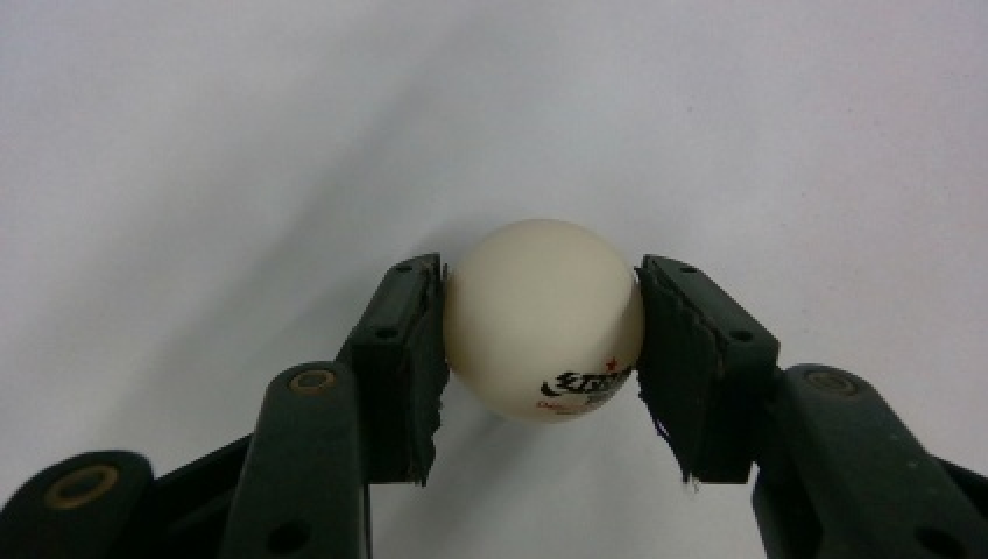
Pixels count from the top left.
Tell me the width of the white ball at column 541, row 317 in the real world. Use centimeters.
3.2cm

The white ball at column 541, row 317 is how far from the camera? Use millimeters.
76mm.

